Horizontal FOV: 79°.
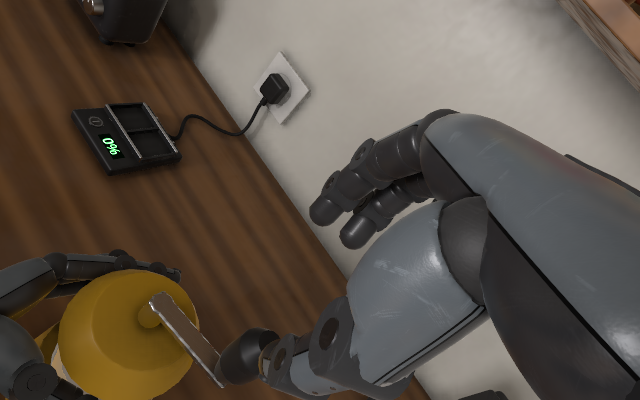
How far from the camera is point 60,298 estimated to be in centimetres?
38.1

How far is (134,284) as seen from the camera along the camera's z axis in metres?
0.277

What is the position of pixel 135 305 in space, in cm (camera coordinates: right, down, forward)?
(-12.8, 7.3, 26.9)

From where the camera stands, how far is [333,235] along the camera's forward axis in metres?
0.662

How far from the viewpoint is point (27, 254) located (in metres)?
0.384

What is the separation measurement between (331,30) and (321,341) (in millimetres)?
546

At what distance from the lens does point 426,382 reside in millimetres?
634

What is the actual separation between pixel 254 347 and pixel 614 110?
44.5 cm

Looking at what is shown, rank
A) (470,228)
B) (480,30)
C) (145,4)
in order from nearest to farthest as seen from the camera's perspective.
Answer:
1. (470,228)
2. (480,30)
3. (145,4)

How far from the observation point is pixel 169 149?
553 mm

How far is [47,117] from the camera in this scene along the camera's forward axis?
18.91 inches

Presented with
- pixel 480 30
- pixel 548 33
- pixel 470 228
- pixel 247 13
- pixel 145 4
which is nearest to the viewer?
pixel 470 228

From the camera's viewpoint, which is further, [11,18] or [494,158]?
[11,18]

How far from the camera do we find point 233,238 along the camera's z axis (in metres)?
0.559

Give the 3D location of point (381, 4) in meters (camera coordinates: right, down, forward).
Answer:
(0.083, -0.264, 0.524)

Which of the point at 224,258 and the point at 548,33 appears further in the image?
the point at 224,258

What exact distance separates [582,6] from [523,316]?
1.061ft

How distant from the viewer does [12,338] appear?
0.230 m

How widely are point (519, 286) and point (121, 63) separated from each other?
2.257 ft

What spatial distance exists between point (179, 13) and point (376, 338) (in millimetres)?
791

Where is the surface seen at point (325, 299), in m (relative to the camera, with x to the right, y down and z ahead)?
(0.009, 0.156, 0.607)

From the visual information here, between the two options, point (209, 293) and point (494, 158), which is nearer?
point (494, 158)

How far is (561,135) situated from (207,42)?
58.9 cm
